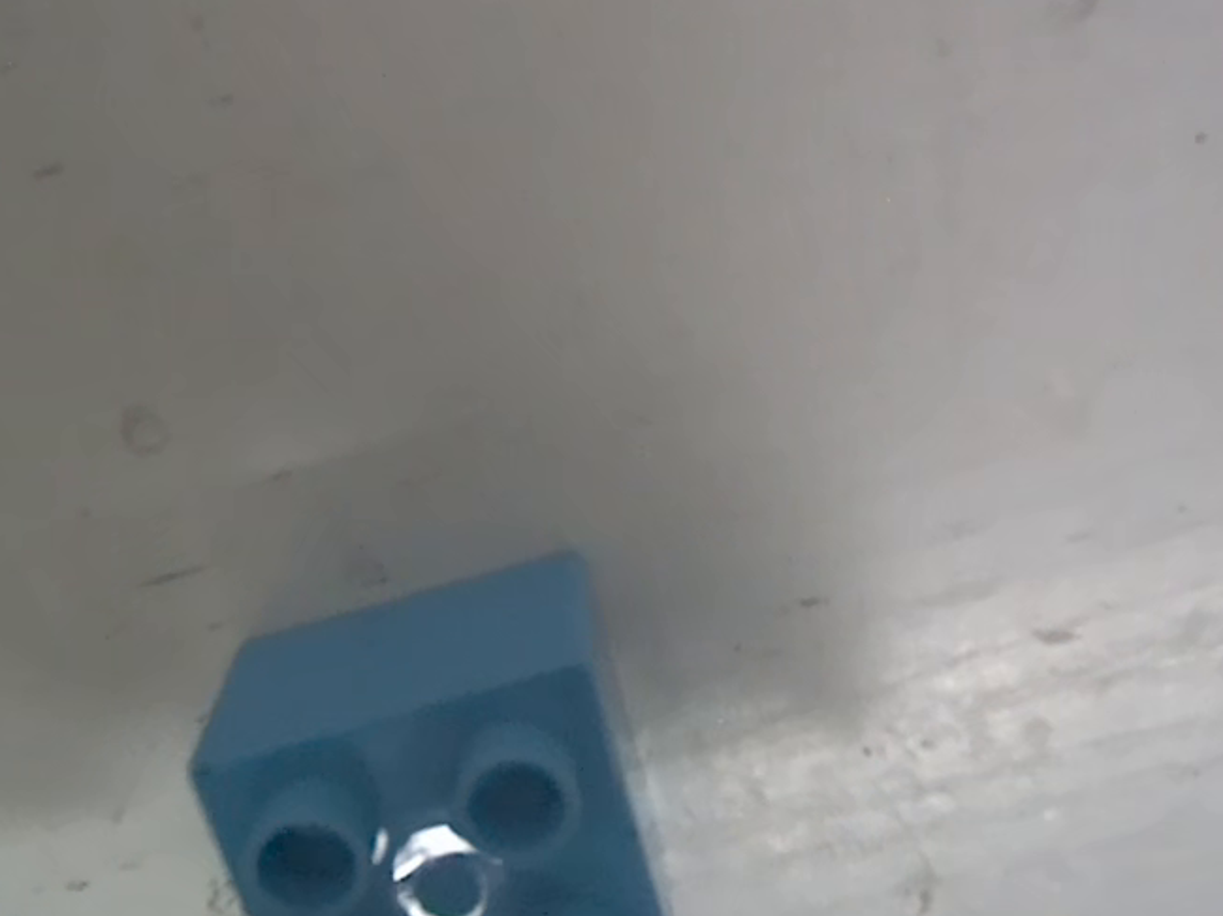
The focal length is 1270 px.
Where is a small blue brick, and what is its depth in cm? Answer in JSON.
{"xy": [409, 777], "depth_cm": 9.5}
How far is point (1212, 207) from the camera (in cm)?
10.5
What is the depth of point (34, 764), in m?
0.115
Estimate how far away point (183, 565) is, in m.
0.110
